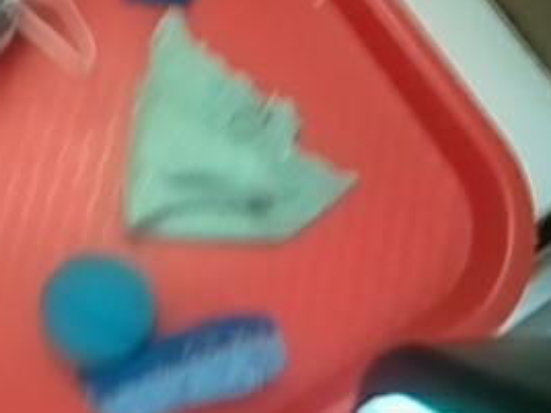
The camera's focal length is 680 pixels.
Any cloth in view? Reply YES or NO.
YES
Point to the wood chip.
not in this picture
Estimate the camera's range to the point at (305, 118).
29.1 centimetres
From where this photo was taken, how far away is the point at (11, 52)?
27.2 centimetres
